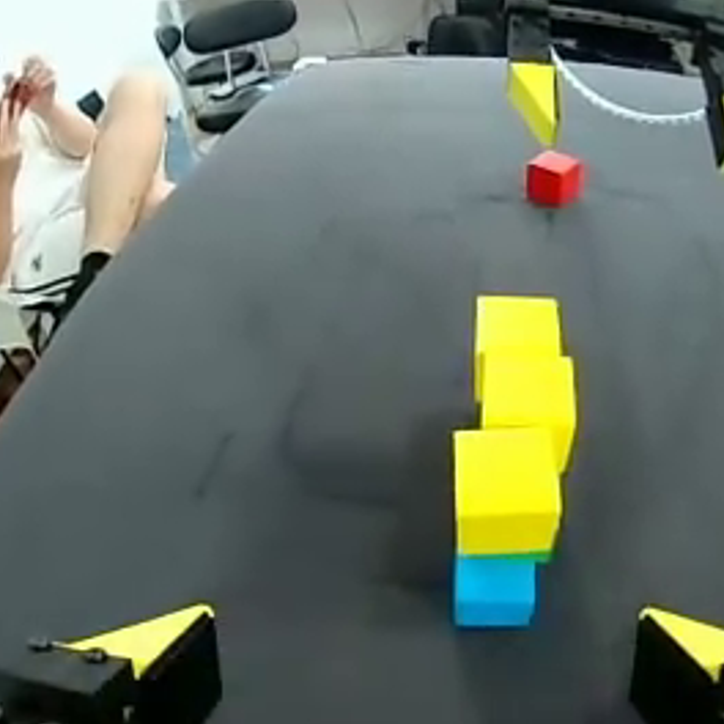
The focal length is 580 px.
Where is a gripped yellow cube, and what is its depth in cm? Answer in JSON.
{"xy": [516, 324], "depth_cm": 20.8}
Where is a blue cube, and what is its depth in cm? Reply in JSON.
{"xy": [492, 585], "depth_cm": 20.7}
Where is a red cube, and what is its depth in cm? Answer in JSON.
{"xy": [552, 174], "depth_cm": 39.4}
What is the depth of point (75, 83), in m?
1.675
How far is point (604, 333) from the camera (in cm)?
32.8
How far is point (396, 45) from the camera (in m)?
2.554
